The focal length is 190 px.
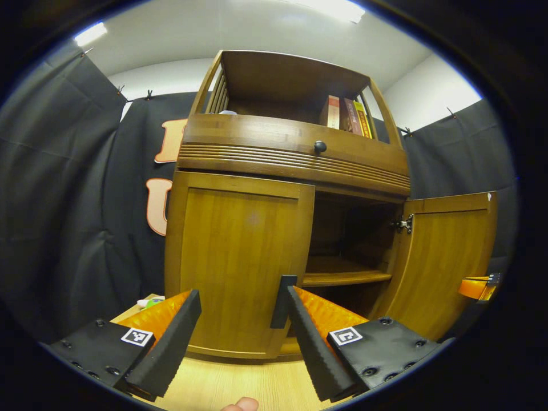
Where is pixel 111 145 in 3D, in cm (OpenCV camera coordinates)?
(-87.7, -39.4, 65.5)

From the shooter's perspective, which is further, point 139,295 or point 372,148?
point 139,295

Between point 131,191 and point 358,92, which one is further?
point 131,191

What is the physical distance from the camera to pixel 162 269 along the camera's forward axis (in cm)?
76.1

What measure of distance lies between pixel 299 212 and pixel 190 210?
207mm

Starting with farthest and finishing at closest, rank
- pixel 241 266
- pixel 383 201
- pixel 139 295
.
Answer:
pixel 139 295
pixel 383 201
pixel 241 266

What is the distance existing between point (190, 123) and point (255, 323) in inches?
20.92

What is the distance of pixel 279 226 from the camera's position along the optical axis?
341 millimetres

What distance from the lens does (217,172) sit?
334 mm

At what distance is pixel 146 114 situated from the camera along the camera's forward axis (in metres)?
0.780

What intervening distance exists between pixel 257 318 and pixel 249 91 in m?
0.947

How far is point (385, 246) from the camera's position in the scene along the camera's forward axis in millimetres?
436

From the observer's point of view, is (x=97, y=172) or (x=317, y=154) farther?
(x=97, y=172)

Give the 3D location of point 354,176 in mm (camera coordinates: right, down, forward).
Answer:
(179, -70, 368)

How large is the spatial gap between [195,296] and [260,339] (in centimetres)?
34.1

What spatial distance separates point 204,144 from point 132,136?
2.725ft

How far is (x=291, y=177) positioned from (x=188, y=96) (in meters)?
1.006

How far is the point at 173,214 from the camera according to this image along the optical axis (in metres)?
0.305

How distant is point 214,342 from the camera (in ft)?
1.011

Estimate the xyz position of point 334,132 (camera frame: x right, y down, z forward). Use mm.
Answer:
(148, -191, 379)

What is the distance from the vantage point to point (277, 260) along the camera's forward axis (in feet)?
1.107

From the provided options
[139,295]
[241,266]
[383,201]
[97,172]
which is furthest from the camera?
[139,295]

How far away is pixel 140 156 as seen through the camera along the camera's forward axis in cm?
76.3
